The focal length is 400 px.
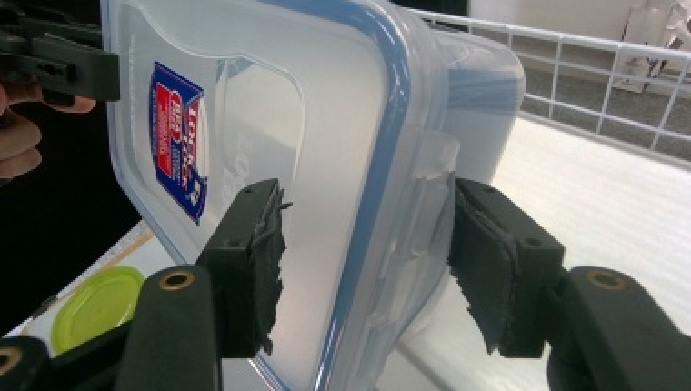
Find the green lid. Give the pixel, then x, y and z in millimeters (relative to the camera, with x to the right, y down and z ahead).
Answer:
(102, 319), at (-257, 131, 409)

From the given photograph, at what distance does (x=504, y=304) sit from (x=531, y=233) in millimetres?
15

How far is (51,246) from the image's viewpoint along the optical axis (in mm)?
1144

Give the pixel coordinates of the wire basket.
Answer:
[602, 70]

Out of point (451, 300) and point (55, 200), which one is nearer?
point (451, 300)

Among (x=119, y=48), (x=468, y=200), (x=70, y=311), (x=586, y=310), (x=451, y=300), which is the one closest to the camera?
(x=586, y=310)

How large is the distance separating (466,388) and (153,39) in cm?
32.3

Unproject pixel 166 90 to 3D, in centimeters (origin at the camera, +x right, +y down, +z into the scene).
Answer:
(-8.9, -5.2, 19.2)

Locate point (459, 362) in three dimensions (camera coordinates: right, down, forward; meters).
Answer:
(0.093, 0.137, 0.330)

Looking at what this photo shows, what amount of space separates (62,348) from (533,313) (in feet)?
1.53

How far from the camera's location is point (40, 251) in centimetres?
112.4

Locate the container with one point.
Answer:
(311, 106)

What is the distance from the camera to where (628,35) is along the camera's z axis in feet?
4.34

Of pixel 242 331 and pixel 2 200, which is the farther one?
pixel 2 200

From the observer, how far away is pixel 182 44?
174 mm

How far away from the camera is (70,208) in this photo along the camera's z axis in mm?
1151

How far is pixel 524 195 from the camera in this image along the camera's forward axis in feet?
1.42

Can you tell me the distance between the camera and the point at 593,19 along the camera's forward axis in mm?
1437

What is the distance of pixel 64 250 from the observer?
1.18 m

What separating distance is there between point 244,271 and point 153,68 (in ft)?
0.55
